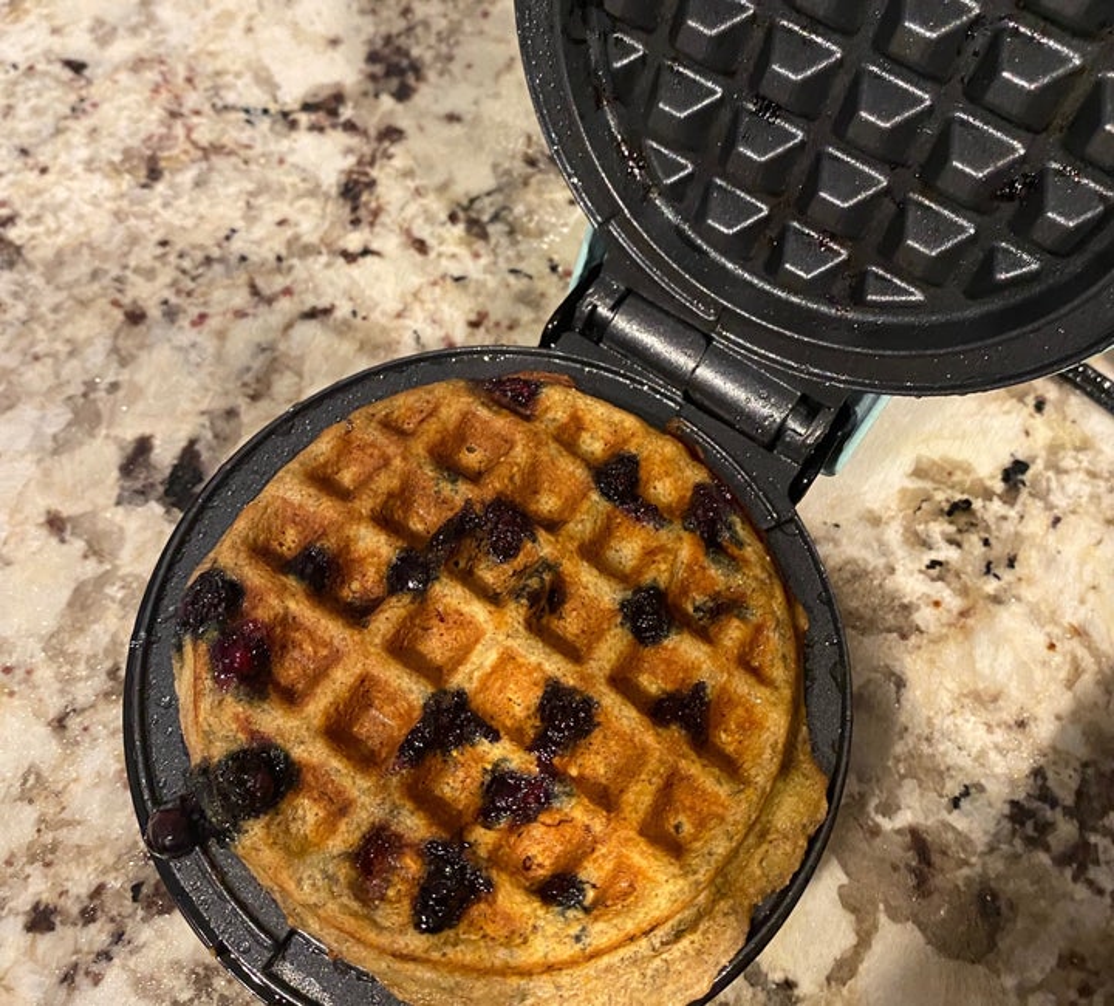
(1) Distance of the hinge of waffle maker at x=707, y=379 relative to the round waffle at x=500, y=700, in millimetres? Return JSON.
Solution: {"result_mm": 66}
(2) Please estimate how far pixel x=529, y=403 lies from the dark blueberry at x=443, y=729. Answer in millimetres. Return JSON.
Solution: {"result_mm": 59}
(3) From the camera, how far is the hinge of waffle maker at x=707, y=379, in millimetres? Return JSON.
Solution: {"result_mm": 241}
(4) Depth of the dark blueberry at x=443, y=729 from the viewer, in millimetres? Return JSON.
Solution: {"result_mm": 213}
(5) distance camera the round waffle at x=500, y=700
Answer in millimetres. Return JSON.
Solution: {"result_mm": 216}
(6) Camera distance of pixel x=399, y=639, in millimetres? Return JSON.
Solution: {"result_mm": 220}
(7) So how far away from us is pixel x=183, y=372 in this picture, in millimetres? Return JSON.
Solution: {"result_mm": 293}
(8) Give the depth of pixel x=529, y=403 relative to the camera. Answer in millimetres. Return JSON.
Solution: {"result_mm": 241}
